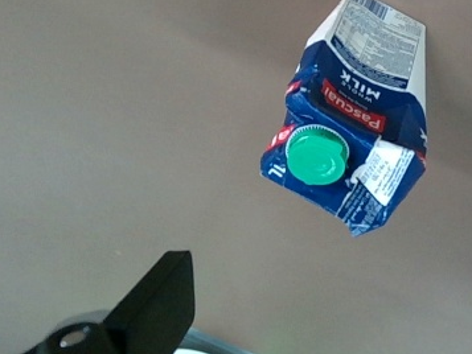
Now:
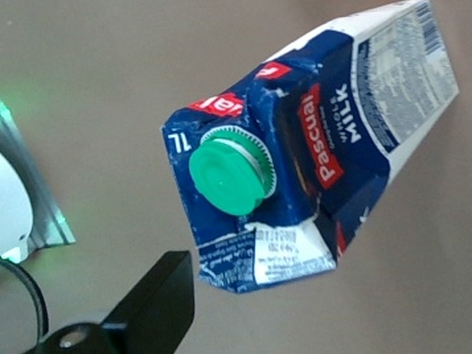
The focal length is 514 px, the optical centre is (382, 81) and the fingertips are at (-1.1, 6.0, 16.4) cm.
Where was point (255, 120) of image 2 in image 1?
[304, 116]
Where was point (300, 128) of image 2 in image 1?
[337, 109]
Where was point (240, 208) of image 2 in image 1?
[339, 170]
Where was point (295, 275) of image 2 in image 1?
[399, 178]
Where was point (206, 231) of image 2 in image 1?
[333, 203]
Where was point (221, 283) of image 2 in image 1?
[367, 226]
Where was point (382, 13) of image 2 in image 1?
[332, 15]
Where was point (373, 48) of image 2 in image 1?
[342, 38]
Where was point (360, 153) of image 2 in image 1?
[387, 101]
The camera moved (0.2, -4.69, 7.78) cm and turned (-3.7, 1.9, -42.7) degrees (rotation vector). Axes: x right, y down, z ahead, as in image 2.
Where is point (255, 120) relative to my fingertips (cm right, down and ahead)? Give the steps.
In image 1: (304, 116)
Lens distortion: small
Corrected for the turn = (304, 116) rotated by (3.7, -1.9, 42.7) degrees = (297, 17)
Shift in y = 17 - 120 = -103 px
Pixels from centre = 17 - 81 = -64 px
Depth = (focal length * move down - pixels from centre * move ahead) / shift = (514 * (-4.69) - (-64) * 7.78) / (-103) = (-2410.66 - (-497.92)) / (-103) = -1912.74 / (-103) = 18.6 cm
Right of the camera = (x - centre x) * depth / focal length = (255 - 382) * 18.6 / 514 = -4.6 cm
Down from the camera = (y - centre y) * depth / focal length = (120 - 81) * 18.6 / 514 = 1.4 cm
Offset = (right, down, depth) - fingertips = (-4.6, 1.4, 18.6) - (-1.1, 6.0, 16.4) = (-3.5, -4.6, 2.2) cm
Would the fingertips close on that exact spot? no
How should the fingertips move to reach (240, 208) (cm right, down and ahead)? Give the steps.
In image 1: (339, 170)
Lens distortion: small
Corrected for the turn = (339, 170) rotated by (3.7, -1.9, 42.7) degrees = (286, 81)
Shift in y = 81 - 208 = -127 px
Pixels from centre = 81 - 81 = 0 px
Depth = (focal length * move down - pixels from centre * move ahead) / shift = (514 * (-4.69) - 0 * 7.78) / (-127) = (-2410.66 - 0) / (-127) = -2410.66 / (-127) = 19.0 cm
Right of the camera = (x - centre x) * depth / focal length = (240 - 382) * 19.0 / 514 = -5.2 cm
Down from the camera = (y - centre y) * depth / focal length = (208 - 81) * 19.0 / 514 = 4.7 cm
Offset = (right, down, depth) - fingertips = (-5.2, 4.7, 19.0) - (-1.1, 6.0, 16.4) = (-4.1, -1.3, 2.6) cm
Would the fingertips close on that exact spot? no
